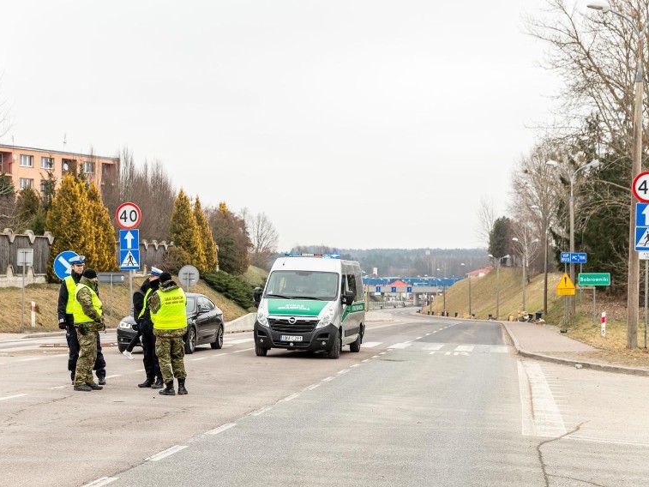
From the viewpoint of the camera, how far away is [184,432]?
9753 mm

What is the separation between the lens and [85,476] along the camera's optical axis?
23.9 ft

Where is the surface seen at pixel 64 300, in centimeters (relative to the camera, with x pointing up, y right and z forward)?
(-84, -385, 1380)

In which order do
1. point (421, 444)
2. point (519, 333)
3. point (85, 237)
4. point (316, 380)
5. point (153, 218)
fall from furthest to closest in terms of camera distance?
point (153, 218) → point (85, 237) → point (519, 333) → point (316, 380) → point (421, 444)

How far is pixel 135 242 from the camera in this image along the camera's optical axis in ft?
75.7

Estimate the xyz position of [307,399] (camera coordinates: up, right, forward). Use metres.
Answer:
(-2.21, -0.24, 13.27)

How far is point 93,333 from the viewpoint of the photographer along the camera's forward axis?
13684mm

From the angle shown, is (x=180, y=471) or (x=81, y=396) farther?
(x=81, y=396)

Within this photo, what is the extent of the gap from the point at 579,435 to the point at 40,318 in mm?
31952

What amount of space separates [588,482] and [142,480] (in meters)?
3.54

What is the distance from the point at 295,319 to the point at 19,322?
64.2ft

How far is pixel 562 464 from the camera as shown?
27.5 ft

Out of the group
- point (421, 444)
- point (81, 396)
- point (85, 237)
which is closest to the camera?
point (421, 444)

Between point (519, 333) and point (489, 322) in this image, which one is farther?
point (489, 322)

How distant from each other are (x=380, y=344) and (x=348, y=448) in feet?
70.4

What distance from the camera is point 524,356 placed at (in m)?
25.2

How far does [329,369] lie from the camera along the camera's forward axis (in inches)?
736

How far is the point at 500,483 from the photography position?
7.34 m

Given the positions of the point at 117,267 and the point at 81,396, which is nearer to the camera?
the point at 81,396

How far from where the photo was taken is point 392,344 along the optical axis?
3041 centimetres

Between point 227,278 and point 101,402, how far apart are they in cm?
5778

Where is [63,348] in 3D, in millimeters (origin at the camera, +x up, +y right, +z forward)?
(-2739, -6818, 24306)

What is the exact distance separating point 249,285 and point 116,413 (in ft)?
212
